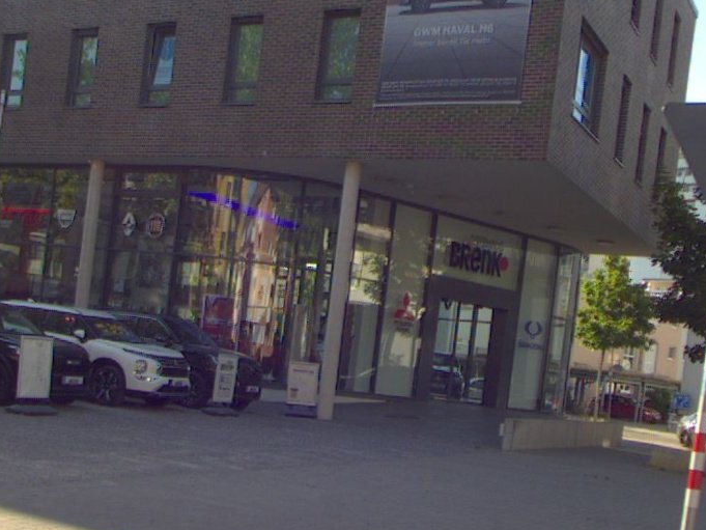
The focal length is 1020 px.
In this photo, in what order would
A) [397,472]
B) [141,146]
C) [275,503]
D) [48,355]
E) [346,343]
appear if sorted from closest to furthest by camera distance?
1. [275,503]
2. [397,472]
3. [48,355]
4. [141,146]
5. [346,343]

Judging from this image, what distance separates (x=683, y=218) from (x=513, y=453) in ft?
19.5

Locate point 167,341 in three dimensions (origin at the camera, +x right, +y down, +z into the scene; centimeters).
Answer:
(-391, 154, 2119)

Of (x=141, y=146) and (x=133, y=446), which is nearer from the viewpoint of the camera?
(x=133, y=446)

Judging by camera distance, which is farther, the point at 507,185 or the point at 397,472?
the point at 507,185

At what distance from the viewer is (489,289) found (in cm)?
2984

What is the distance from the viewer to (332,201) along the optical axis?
28.2m

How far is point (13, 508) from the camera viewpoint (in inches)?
302

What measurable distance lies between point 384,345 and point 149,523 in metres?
19.6

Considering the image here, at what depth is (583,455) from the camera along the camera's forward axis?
23.0 meters

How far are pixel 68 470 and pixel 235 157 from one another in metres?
14.5

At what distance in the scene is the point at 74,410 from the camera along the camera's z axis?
1735cm

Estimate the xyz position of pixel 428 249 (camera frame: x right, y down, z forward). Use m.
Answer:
(2.02, -0.38, 28.50)

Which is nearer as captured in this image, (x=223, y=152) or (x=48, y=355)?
(x=48, y=355)

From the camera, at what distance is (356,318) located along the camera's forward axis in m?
27.1

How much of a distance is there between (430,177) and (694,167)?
1802 cm

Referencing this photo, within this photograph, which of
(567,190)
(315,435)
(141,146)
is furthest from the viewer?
(141,146)

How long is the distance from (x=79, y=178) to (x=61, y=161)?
4616 mm

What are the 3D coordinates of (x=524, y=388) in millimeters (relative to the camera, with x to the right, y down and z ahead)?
(5141, 3627, 31329)

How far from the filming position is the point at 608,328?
38.8 metres

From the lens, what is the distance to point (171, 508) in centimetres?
876

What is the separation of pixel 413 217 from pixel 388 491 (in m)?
16.6

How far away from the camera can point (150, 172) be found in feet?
86.2
